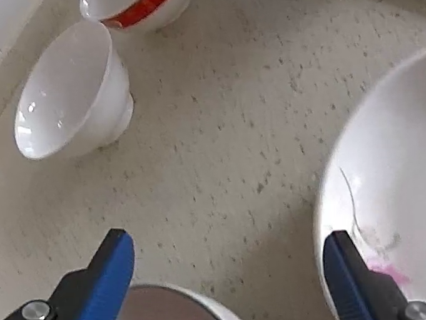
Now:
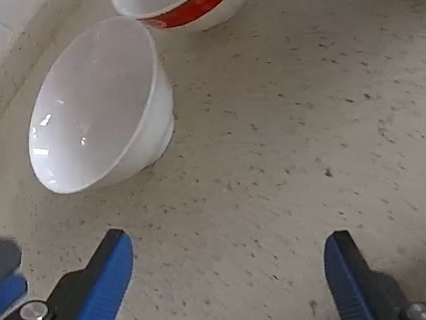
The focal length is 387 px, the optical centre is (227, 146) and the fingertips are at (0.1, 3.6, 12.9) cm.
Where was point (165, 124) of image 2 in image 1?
[123, 100]
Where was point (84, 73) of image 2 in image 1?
[61, 70]
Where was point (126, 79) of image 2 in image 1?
[92, 71]
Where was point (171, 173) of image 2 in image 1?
[131, 146]
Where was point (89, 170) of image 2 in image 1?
[62, 140]
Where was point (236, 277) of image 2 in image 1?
[183, 219]
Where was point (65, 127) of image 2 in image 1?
[46, 112]
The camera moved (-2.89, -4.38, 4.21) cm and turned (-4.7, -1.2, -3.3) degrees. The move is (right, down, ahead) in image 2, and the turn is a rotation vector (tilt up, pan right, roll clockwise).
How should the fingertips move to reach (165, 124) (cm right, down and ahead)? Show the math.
Same point in image 1: (123, 100)
Lens distortion: small
With the camera's turn undone = (123, 100) rotated by (4.7, 1.2, 3.3) degrees = (134, 62)
Parallax in y = 62 − 124 = -62 px
Pixels from centre = 62 − 146 = -84 px
Depth = (focal length × move down − pixels from centre × move ahead) ÷ parallax = (387 × (-4.38) − (-84) × 4.21) ÷ (-62) = (-1695.06 − (-353.64)) ÷ (-62) = -1341.42 ÷ (-62) = 21.6 cm
Right of the camera = (x − centre x) × depth ÷ focal length = (165 − 227) × 21.6 ÷ 387 = -3.5 cm
Down from the camera = (y − centre y) × depth ÷ focal length = (124 − 146) × 21.6 ÷ 387 = -1.2 cm
From the fingertips = (right, down, depth) − fingertips = (-3.5, -1.2, 21.6) − (0.1, 3.6, 12.9) = (-3.6, -4.8, 8.7) cm
Would closing now pinch that exact spot? no
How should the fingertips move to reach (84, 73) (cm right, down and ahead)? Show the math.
Same point in image 1: (61, 70)
Lens distortion: too large to triangulate
Estimated depth ≈ 24.3 cm
Right of the camera ≈ -9.6 cm
Down from the camera ≈ -4.9 cm
From the fingertips = (right, down, depth) − fingertips = (-9.6, -4.9, 24.3) − (0.1, 3.6, 12.9) = (-9.7, -8.5, 11.4) cm
Would closing now pinch that exact spot? no
